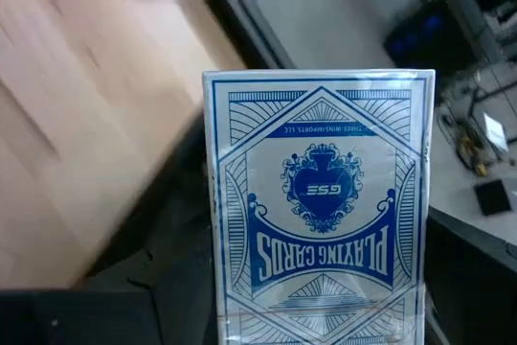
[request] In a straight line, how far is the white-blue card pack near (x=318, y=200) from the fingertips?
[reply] 2.5 centimeters
